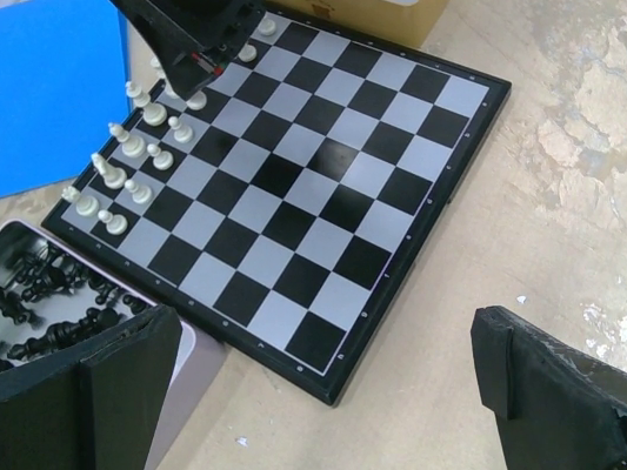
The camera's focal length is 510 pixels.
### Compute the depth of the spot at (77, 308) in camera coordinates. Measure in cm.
40.6

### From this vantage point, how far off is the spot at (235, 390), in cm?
35.5

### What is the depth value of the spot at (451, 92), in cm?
39.6

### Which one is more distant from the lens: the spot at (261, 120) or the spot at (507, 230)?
spot at (261, 120)

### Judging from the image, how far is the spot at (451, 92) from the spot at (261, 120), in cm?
15.6

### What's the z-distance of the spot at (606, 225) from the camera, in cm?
34.3

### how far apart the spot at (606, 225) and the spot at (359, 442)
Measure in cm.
22.9

